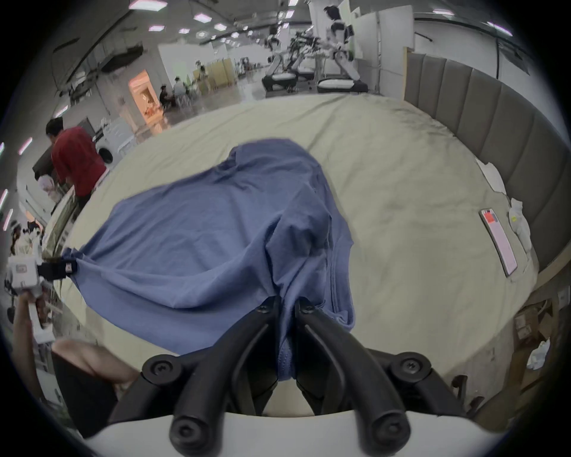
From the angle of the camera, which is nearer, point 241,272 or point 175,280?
point 241,272

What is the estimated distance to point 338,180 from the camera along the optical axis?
11.42 inches

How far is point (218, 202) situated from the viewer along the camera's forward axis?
26.8 cm

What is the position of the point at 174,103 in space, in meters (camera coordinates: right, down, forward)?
(-4.112, -4.653, 4.236)

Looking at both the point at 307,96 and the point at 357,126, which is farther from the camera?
the point at 307,96

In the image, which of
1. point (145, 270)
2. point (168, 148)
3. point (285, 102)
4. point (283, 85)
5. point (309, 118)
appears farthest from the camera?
point (283, 85)

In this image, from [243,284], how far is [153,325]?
0.494 feet

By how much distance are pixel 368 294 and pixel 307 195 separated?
0.14m

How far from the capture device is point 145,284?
0.19m

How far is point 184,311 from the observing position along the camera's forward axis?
168 millimetres

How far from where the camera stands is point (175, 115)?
3.70m

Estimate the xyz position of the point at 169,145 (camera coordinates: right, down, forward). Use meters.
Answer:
(-0.511, -0.369, 0.577)

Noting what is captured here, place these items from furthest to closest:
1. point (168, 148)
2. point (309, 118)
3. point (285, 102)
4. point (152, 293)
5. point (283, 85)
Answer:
point (283, 85), point (285, 102), point (168, 148), point (309, 118), point (152, 293)

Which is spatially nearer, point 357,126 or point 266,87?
point 357,126

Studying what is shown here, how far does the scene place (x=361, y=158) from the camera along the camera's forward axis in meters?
0.33

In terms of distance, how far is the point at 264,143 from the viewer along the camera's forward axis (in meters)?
0.34

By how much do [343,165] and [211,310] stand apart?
1.090 ft

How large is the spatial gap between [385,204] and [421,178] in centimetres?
14.5

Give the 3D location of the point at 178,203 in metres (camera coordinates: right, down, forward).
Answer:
(-0.208, -0.049, 0.287)

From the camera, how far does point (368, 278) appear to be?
187 millimetres

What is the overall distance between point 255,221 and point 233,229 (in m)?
0.03

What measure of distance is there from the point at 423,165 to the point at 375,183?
180mm

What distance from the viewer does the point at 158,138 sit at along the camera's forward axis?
2.402 feet
